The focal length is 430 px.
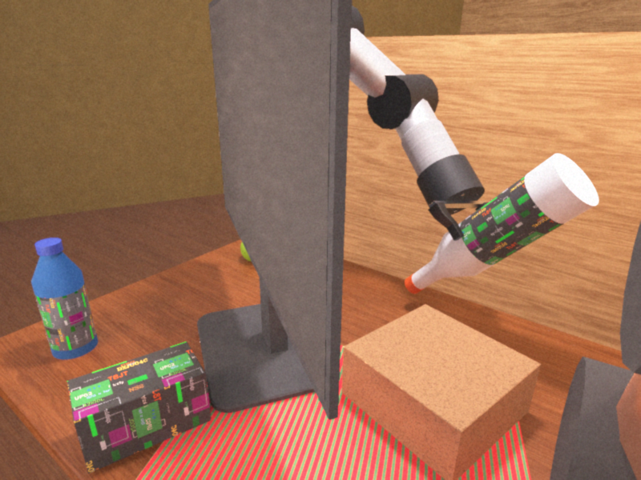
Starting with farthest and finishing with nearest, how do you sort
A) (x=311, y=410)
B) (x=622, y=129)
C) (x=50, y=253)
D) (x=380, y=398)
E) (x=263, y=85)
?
(x=622, y=129) → (x=50, y=253) → (x=311, y=410) → (x=380, y=398) → (x=263, y=85)

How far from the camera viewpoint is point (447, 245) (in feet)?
2.038

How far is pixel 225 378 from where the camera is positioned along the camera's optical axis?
559 millimetres

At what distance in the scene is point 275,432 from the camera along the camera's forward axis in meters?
0.492

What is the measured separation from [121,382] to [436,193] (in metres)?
0.470

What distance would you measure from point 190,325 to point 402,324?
33.8 centimetres

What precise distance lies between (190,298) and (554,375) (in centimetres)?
58.0

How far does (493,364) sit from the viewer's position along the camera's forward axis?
49.3 cm

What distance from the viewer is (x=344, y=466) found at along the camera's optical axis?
0.452 metres

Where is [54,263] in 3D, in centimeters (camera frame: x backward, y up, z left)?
(-56.5, -3.1, 34.9)

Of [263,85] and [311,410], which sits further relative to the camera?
[311,410]

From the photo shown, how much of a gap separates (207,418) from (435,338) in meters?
0.289

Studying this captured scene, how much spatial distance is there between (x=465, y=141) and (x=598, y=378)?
70.0 cm

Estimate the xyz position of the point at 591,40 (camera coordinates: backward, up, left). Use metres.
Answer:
(-0.712, 0.330, -0.448)

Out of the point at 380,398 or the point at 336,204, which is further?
the point at 380,398

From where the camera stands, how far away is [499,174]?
0.868 metres

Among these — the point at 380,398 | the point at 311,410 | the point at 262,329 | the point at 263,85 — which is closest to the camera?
the point at 263,85

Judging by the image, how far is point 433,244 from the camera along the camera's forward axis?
100.8cm

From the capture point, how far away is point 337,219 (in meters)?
0.275

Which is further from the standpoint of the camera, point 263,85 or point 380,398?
point 380,398

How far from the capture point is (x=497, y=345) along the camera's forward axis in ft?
1.726

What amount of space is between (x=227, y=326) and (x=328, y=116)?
0.481 m

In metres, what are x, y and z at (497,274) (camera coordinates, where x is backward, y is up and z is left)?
(-0.935, -0.074, -0.385)
